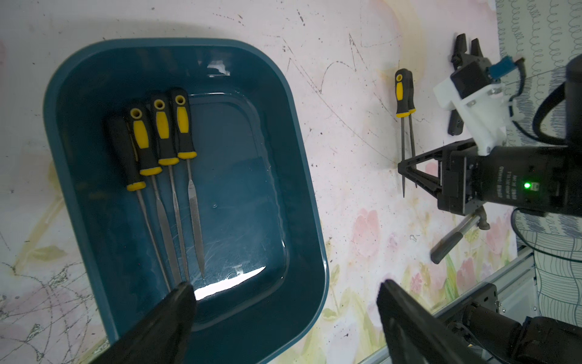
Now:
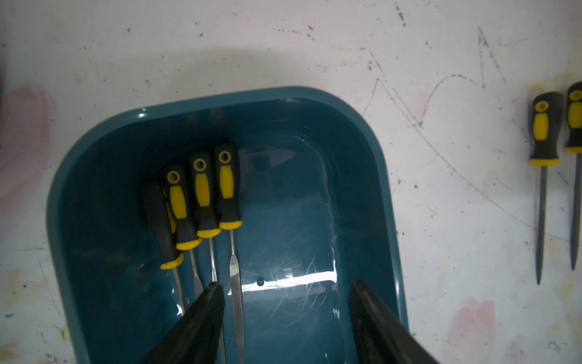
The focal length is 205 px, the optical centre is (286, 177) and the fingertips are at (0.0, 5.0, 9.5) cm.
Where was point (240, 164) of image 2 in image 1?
[191, 111]
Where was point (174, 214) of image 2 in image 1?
[138, 144]
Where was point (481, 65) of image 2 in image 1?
[353, 57]
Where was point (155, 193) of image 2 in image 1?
[121, 126]
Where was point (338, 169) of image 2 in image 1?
[266, 113]
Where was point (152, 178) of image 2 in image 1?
[117, 114]
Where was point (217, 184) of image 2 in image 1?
[174, 121]
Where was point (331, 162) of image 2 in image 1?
[262, 110]
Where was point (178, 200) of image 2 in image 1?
[141, 133]
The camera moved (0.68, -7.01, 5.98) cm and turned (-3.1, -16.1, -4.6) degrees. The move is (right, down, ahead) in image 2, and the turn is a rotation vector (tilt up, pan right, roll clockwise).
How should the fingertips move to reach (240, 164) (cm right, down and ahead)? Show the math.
Same point in image 1: (191, 111)
Lens distortion: small
Without the rotation = (191, 111) rotated by (3.1, 16.1, 4.6) degrees = (259, 100)
Shift in y = 100 − 164 = -64 px
Pixels from centre = 100 − 177 = -77 px
Depth = (focal length × move down − pixels from centre × move ahead) ÷ shift = (205 × (-7.01) − (-77) × 5.98) ÷ (-64) = (-1437.05 − (-460.46)) ÷ (-64) = -976.59 ÷ (-64) = 15.3 cm
Right of the camera = (x − centre x) × depth ÷ focal length = (240 − 286) × 15.3 ÷ 205 = -3.4 cm
Down from the camera = (y − centre y) × depth ÷ focal length = (164 − 177) × 15.3 ÷ 205 = -1.0 cm
From the fingertips = (right, down, depth) − fingertips = (-3.4, -1.0, 15.3) − (0.0, 5.0, 9.5) = (-3.4, -6.0, 5.8) cm
Would the fingertips close on that exact spot? no
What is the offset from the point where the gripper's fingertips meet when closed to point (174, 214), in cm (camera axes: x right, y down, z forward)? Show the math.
Same point in image 1: (138, 144)
Lens distortion: small
Without the rotation = (138, 144) rotated by (3.1, 16.1, 4.6) degrees = (214, 130)
Shift in y = 130 − 214 = -84 px
Pixels from centre = 130 − 177 = -47 px
Depth = (focal length × move down − pixels from centre × move ahead) ÷ shift = (205 × (-7.01) − (-47) × 5.98) ÷ (-84) = (-1437.05 − (-281.06)) ÷ (-84) = -1155.99 ÷ (-84) = 13.8 cm
Right of the camera ≈ -7.6 cm
Down from the camera ≈ 2.3 cm
From the fingertips = (right, down, depth) − fingertips = (-7.6, 2.3, 13.8) − (0.0, 5.0, 9.5) = (-7.6, -2.7, 4.3) cm
Would the fingertips close on that exact spot? no
